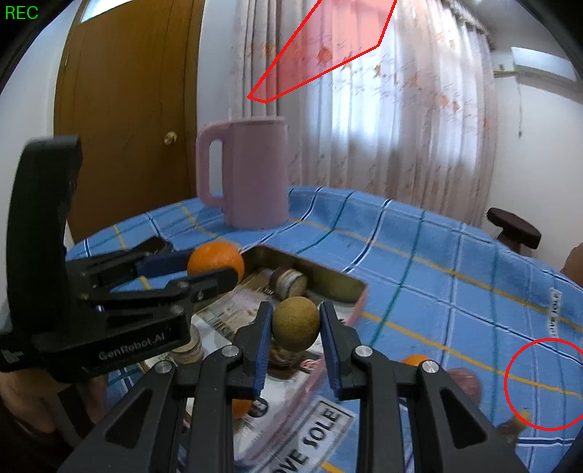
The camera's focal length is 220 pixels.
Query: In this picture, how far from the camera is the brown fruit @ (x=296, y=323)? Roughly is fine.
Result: approximately 10 centimetres
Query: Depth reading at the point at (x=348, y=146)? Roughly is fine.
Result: approximately 111 centimetres
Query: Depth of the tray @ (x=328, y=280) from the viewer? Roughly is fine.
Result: approximately 24 centimetres
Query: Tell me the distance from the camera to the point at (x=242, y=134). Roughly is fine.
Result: approximately 34 centimetres
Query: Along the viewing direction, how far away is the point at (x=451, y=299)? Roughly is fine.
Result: approximately 24 centimetres
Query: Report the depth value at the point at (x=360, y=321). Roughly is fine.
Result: approximately 23 centimetres
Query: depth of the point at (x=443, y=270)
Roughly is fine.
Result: approximately 30 centimetres
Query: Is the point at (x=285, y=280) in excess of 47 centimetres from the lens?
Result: no
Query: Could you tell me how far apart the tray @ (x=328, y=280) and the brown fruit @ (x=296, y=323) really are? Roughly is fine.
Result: approximately 15 centimetres
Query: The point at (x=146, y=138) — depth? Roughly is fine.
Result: approximately 76 centimetres
